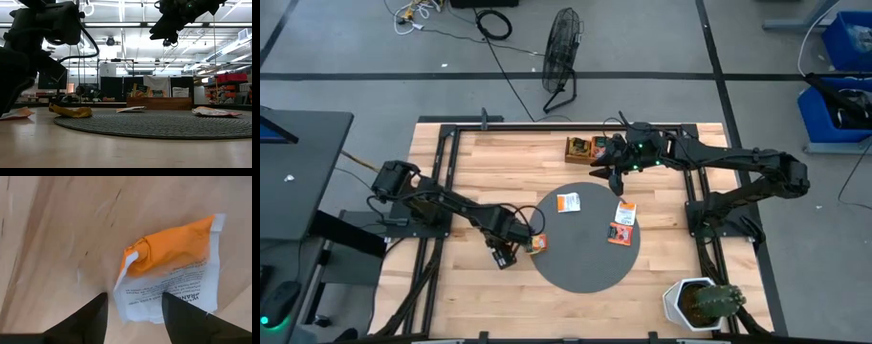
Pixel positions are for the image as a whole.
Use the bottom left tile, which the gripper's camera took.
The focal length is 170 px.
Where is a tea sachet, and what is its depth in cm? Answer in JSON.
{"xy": [171, 273], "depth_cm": 9.5}
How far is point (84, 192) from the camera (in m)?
0.071
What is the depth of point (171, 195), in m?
0.075
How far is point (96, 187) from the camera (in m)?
0.070
